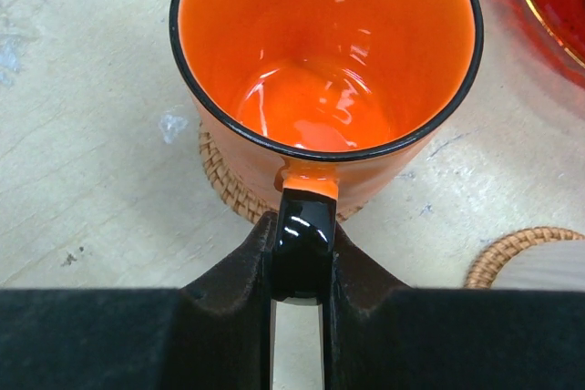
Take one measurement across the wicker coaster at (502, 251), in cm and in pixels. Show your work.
Real size ≈ 6.0 cm
Edge pixels: (466, 276), (564, 228)
Apparent size = √((564 - 466)² + (276 - 228)²) = 109 px
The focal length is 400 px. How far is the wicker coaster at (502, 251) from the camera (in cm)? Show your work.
Distance from the camera = focal length · real size / apparent size = 400 · 6.0 / 109 = 22.0 cm
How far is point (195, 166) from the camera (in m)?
0.223
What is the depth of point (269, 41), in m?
0.165
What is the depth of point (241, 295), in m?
0.072
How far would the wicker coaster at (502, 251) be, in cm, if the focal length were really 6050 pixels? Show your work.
Distance from the camera = focal length · real size / apparent size = 6050 · 6.0 / 109 = 333.0 cm
